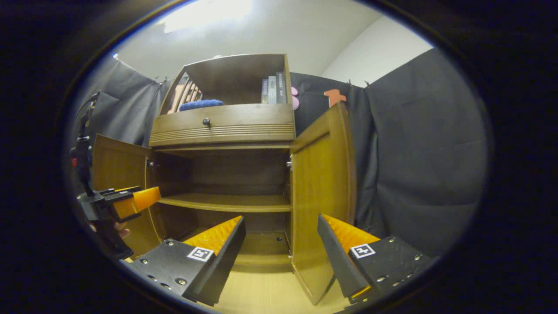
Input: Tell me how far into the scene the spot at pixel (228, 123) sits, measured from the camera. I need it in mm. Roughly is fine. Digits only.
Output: 413
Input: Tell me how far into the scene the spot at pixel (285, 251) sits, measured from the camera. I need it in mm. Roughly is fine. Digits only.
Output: 513
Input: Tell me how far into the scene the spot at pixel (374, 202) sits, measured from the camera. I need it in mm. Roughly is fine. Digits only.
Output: 835
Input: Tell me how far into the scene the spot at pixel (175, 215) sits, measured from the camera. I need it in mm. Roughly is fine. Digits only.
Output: 479
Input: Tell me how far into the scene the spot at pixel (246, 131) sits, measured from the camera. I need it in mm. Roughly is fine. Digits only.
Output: 413
